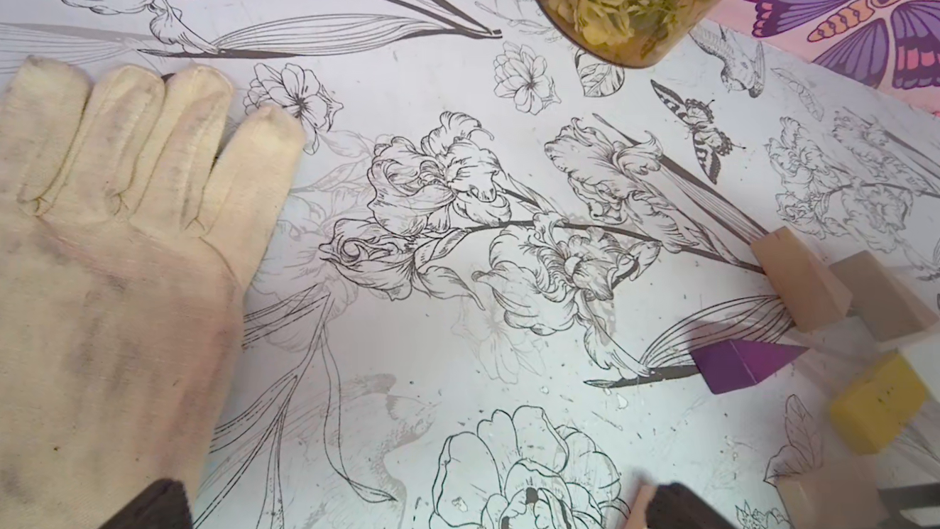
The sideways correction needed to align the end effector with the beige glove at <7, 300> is 164 millimeters to the left.
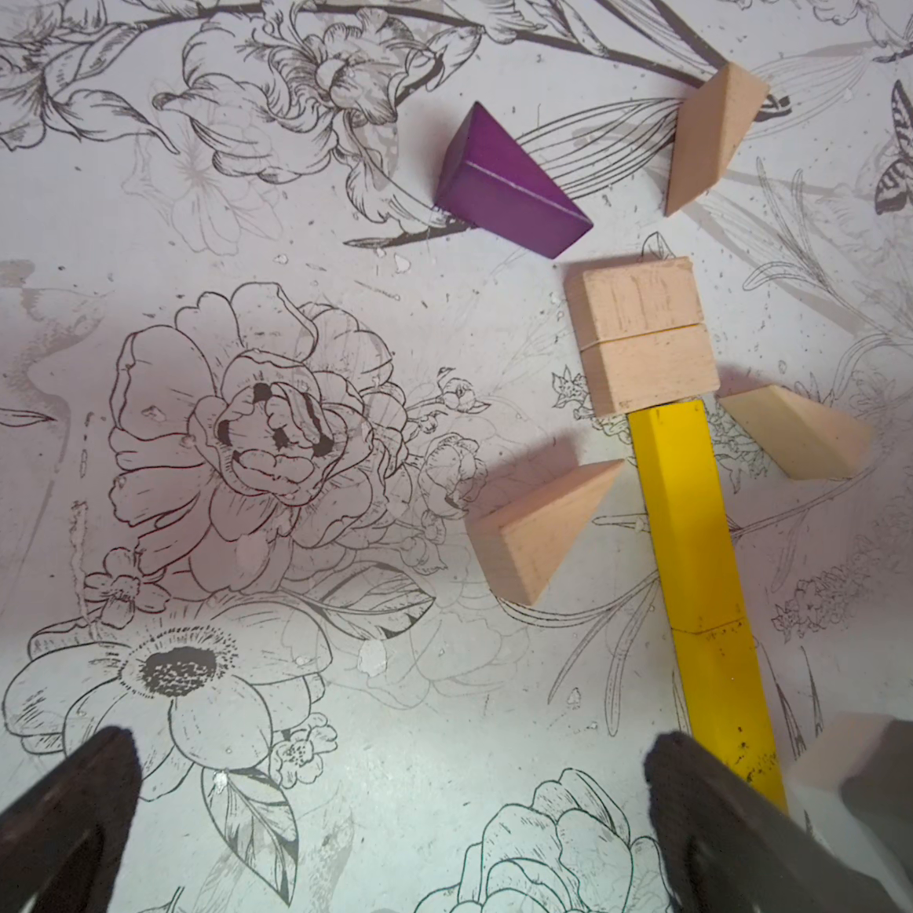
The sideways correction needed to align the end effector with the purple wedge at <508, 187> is 42 millimeters to the right.
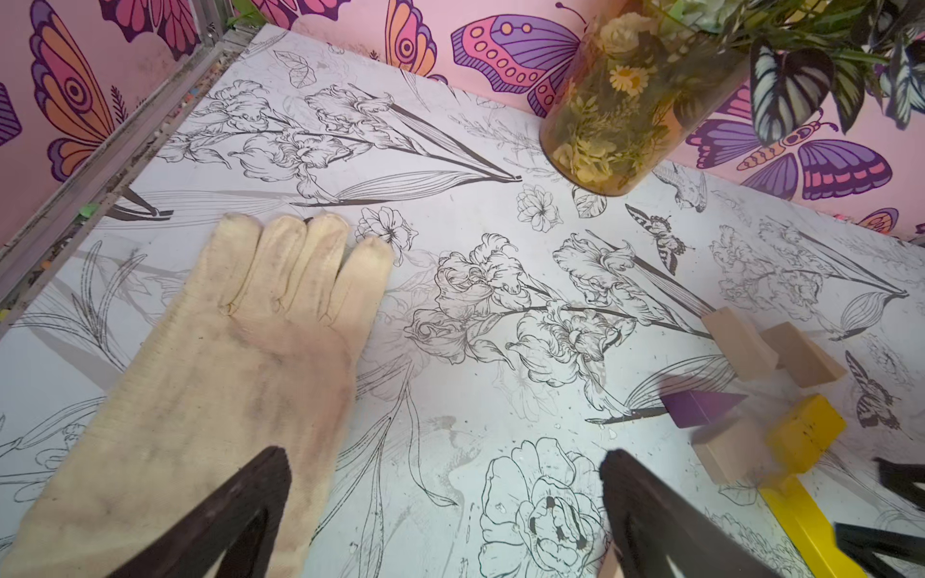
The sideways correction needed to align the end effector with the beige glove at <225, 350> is 144 millimeters to the left.
